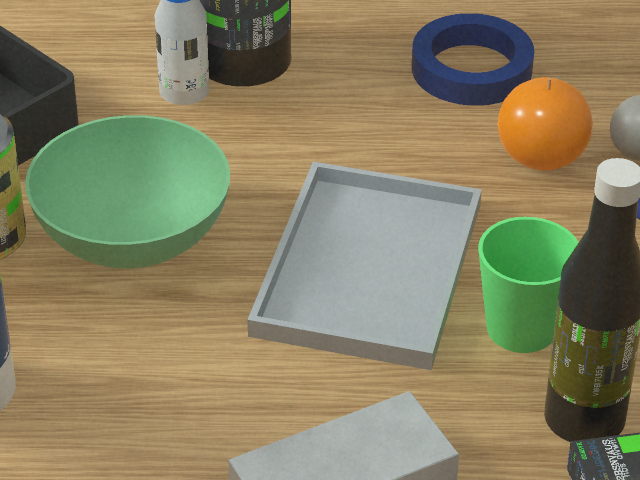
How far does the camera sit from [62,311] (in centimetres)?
145.3

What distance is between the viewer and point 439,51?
1.716 meters

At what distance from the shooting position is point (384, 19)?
1.758 meters

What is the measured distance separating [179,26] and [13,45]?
0.509 feet

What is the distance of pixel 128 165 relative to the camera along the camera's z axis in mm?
1555

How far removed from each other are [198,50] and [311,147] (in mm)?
131

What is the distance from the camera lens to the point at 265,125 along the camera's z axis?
1633 millimetres

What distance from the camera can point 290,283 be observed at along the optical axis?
1.474 m

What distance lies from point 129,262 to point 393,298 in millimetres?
208

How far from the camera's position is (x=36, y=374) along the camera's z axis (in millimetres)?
1401

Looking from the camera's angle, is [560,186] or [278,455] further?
[560,186]

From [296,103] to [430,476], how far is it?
0.466m

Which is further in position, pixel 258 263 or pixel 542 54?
pixel 542 54

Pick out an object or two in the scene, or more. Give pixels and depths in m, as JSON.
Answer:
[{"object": "cup", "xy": [527, 260], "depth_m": 1.435}, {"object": "bowl", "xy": [128, 189], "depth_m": 1.552}]

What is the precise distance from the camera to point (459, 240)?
1492 mm

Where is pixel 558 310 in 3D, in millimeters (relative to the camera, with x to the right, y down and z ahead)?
(166, 49, 1297)

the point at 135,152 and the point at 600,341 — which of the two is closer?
the point at 600,341

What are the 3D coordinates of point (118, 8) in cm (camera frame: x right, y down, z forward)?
(-19.2, -22.0, 176.9)
